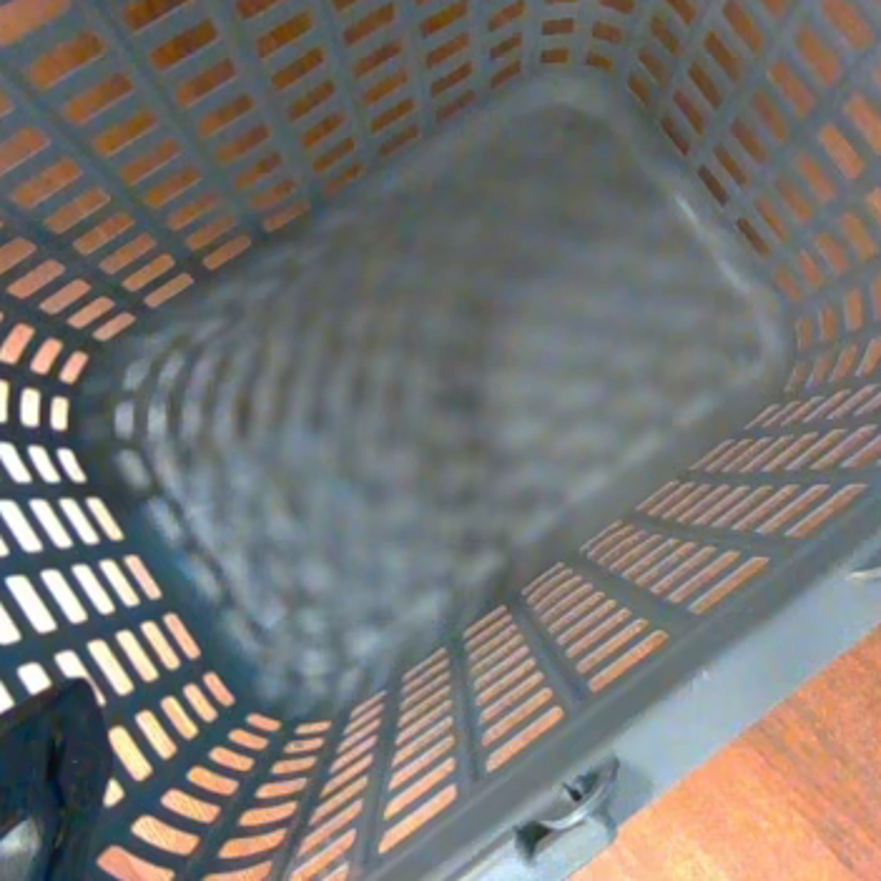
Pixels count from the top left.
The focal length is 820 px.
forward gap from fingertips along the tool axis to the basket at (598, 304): 37.5 cm.
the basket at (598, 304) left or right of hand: Right.
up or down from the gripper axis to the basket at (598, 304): Down.
